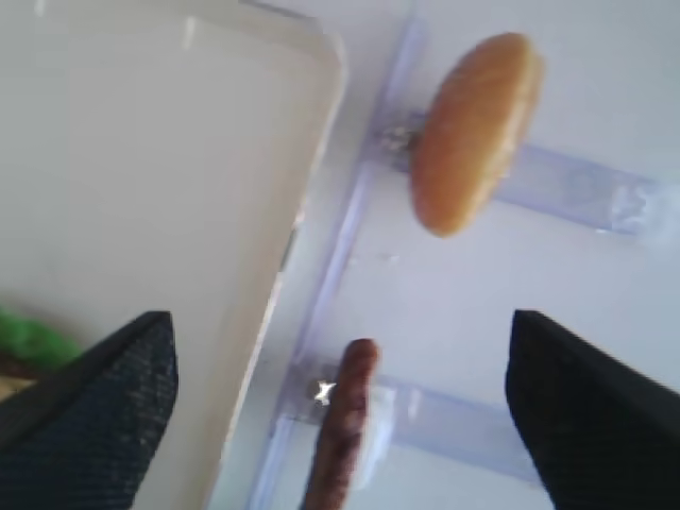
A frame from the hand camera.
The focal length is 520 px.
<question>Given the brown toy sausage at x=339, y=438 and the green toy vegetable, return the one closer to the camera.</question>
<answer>brown toy sausage</answer>
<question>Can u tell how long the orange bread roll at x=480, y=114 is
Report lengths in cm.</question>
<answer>8.9</answer>
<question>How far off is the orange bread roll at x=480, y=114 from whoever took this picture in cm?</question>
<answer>20.2</answer>
